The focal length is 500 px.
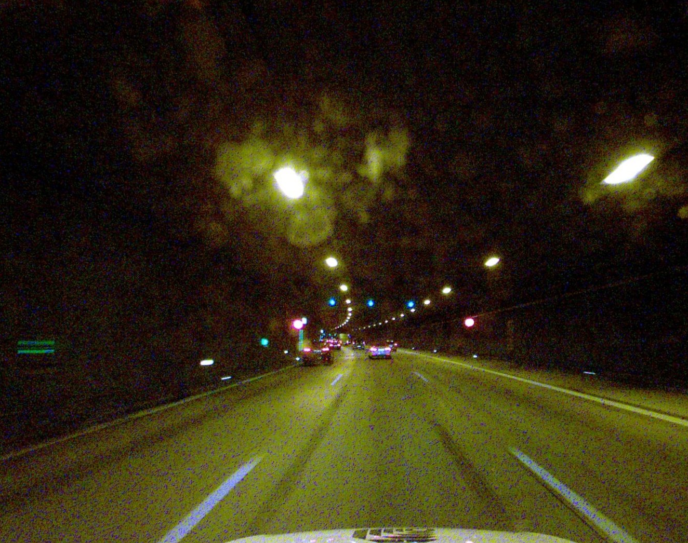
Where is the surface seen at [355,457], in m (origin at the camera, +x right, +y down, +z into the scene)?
(0.16, 2.36, 6.25)

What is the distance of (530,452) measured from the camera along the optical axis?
6275mm

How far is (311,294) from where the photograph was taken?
141 ft

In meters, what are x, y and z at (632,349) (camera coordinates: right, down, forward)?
(10.51, 2.75, 17.27)

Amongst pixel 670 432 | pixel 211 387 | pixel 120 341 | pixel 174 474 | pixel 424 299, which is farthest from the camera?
pixel 424 299

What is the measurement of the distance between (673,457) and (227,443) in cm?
613

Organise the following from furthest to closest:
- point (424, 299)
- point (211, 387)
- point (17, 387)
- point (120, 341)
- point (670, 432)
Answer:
1. point (424, 299)
2. point (211, 387)
3. point (120, 341)
4. point (17, 387)
5. point (670, 432)

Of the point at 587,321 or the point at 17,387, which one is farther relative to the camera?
the point at 587,321

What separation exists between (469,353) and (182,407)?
37.8 m

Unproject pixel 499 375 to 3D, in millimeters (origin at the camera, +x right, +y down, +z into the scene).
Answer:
(6728, 4392, 20838)

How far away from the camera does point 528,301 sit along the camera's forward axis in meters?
29.8

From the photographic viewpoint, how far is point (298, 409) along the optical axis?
36.0 feet

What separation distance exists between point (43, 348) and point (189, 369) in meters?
8.47

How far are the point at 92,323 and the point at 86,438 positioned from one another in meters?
4.94

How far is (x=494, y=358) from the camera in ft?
115

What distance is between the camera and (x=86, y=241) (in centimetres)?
1244

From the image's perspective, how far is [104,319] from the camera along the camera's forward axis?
42.7 feet

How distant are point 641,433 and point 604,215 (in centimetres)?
777

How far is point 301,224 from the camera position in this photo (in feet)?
53.3

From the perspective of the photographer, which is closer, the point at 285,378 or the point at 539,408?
the point at 539,408

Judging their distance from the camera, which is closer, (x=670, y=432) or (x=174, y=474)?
(x=174, y=474)

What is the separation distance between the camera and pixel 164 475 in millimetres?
5732

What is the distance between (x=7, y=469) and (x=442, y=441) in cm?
561
